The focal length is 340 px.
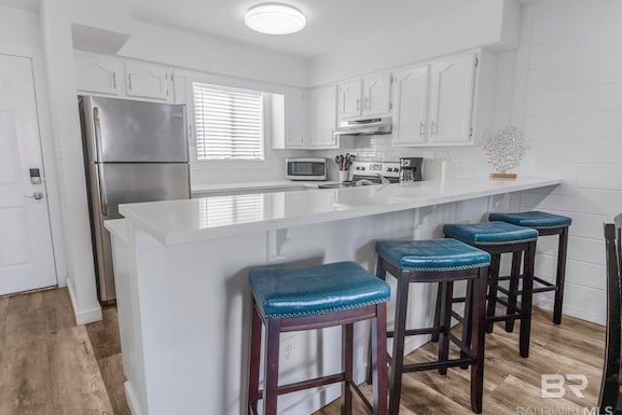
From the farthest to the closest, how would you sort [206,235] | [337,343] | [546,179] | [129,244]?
[546,179], [337,343], [129,244], [206,235]

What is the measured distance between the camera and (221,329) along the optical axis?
1311 millimetres

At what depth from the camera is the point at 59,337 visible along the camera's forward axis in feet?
7.55

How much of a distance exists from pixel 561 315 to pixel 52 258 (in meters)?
4.38

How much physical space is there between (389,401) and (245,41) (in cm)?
368

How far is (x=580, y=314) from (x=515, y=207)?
94 centimetres

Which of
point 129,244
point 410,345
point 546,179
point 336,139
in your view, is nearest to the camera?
point 129,244

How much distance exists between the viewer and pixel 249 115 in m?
4.42

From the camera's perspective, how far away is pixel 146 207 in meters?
1.20

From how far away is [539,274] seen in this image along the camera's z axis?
292cm

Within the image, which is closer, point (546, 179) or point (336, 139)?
point (546, 179)

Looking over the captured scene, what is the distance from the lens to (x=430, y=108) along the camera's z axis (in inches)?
131

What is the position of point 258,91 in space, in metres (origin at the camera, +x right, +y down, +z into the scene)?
(-0.65, -1.43, 4.25)

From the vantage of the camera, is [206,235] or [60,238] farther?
[60,238]

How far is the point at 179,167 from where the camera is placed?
3.02 metres

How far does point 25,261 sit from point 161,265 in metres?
2.90

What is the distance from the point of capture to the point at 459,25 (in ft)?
9.94

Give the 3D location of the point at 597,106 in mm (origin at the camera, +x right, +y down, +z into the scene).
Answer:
(2080, -734, 2549)

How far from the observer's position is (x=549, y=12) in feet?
9.04

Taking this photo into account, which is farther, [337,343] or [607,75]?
[607,75]

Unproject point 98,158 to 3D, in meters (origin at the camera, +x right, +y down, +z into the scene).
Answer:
(-1.64, -0.37, 2.62)

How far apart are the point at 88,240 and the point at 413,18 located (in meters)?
3.34

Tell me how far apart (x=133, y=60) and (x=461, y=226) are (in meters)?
3.28
